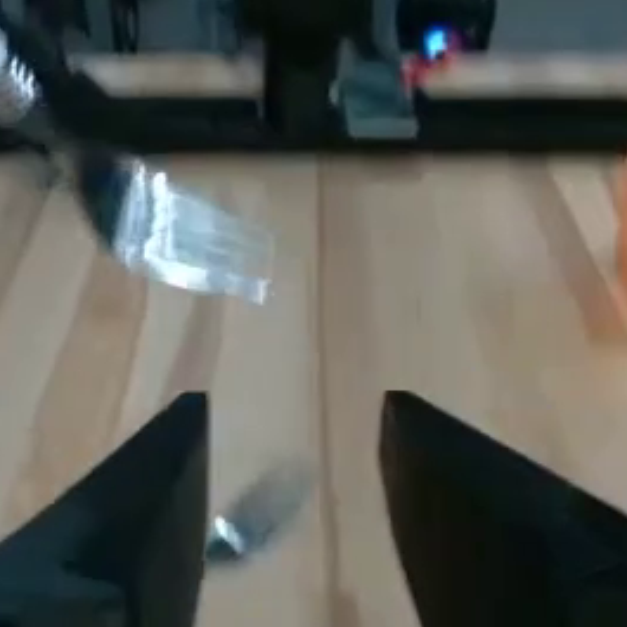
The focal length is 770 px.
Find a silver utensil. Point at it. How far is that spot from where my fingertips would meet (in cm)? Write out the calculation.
Where the fingertips would meet: at (312, 430), depth ≈ 10.9 cm
Silver utensil: at (256, 516), depth ≈ 32.9 cm
Forward = object depth - fingertip depth = 32.9 - 10.9 = 22.0 cm
Right of the fingertips ≈ -0.3 cm
Down from the fingertips ≈ 7.5 cm
Straight-line distance = √(forward² + right² + down²) = √(22.0² + (-0.3)² + 7.5²) = 23.2 cm
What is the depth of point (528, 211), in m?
0.505
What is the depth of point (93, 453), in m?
0.360
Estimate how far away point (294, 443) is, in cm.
36.1
